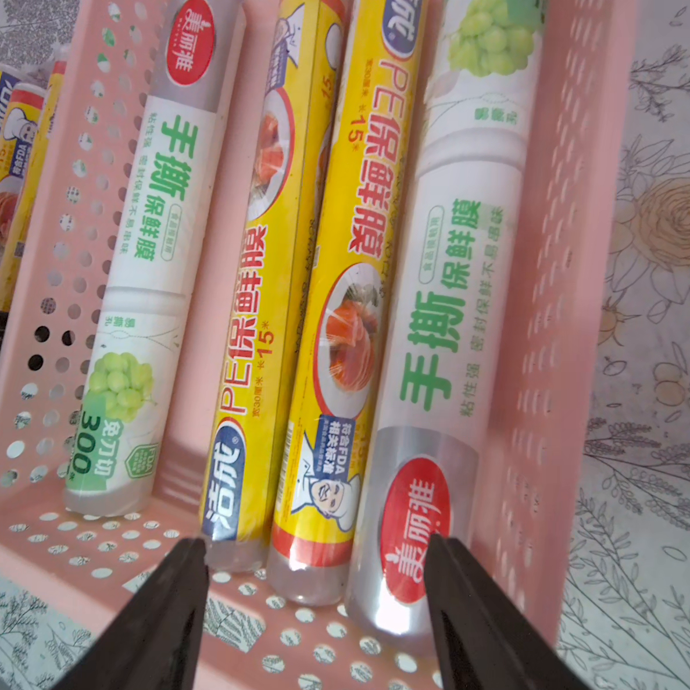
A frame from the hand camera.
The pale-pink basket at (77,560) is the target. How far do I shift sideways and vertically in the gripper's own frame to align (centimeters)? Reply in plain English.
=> It's 11.4 centimetres left and 8.4 centimetres down.
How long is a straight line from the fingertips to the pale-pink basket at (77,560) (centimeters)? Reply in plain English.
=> About 15.4 centimetres from the pale-pink basket.
